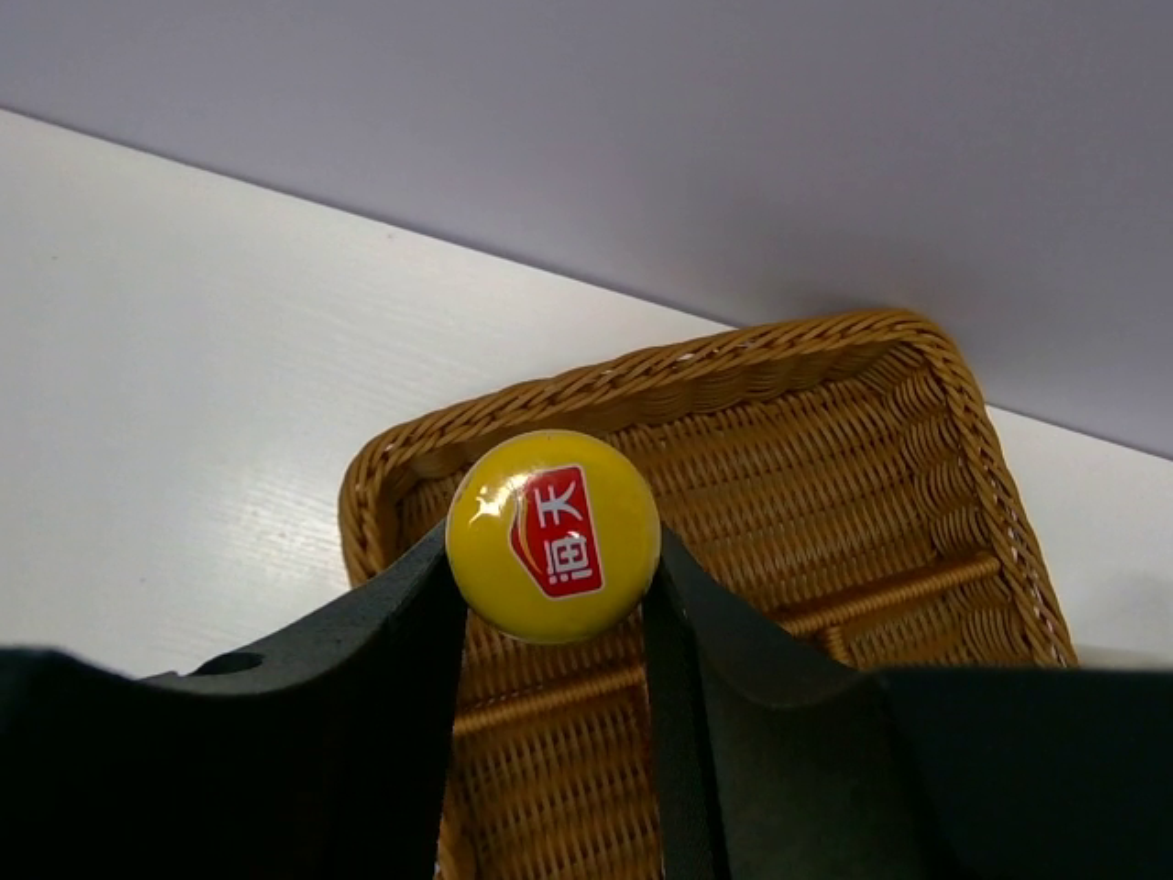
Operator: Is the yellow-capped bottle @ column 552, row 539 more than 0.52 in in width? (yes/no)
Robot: yes
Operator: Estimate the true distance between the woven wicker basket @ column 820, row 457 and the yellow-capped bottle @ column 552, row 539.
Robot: 11.7 in
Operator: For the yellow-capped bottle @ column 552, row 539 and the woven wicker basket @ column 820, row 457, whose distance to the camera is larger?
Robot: The woven wicker basket is deeper.
